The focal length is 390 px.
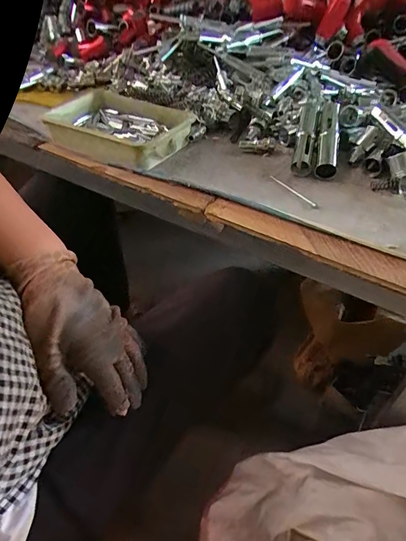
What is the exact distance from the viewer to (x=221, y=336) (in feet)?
3.830

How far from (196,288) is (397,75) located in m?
0.741

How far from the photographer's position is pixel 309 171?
20.75 inches

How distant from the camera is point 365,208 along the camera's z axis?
48.0 cm

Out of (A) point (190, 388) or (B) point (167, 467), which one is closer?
(B) point (167, 467)

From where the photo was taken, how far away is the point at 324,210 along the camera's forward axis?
18.51 inches

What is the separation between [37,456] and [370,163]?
1.705ft

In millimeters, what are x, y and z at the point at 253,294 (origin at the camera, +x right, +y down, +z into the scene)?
(147, 70, 1135)

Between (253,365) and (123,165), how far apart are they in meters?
0.717

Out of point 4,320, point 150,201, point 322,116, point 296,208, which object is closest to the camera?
point 4,320

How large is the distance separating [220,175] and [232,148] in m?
0.099

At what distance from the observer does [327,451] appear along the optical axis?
49.4cm

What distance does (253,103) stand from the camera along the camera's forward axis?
25.99 inches

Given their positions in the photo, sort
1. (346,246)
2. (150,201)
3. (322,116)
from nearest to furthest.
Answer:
(346,246) → (150,201) → (322,116)

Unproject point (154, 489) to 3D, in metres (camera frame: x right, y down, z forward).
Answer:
(-0.087, 0.398, 0.702)

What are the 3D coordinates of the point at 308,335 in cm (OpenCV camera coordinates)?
(26.0, 16.1, 95.0)

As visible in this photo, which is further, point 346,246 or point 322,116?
point 322,116

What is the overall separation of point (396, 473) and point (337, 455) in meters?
0.066

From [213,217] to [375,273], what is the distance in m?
0.195

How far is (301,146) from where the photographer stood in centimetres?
57.7

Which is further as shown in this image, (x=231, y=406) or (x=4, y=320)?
(x=231, y=406)

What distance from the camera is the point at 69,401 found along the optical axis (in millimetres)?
345

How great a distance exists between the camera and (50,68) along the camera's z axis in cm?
83.5
